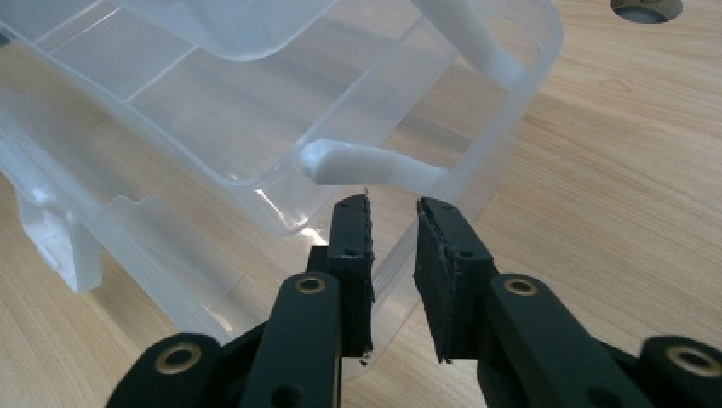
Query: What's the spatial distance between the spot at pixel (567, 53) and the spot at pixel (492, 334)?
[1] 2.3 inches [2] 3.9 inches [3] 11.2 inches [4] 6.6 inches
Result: 3
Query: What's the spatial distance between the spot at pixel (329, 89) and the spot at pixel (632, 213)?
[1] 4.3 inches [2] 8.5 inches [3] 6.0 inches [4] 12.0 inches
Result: 2
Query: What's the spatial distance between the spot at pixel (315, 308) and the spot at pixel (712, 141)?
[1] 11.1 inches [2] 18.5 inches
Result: 1
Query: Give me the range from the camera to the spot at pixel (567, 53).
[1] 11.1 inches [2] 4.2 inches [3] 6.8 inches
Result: 1
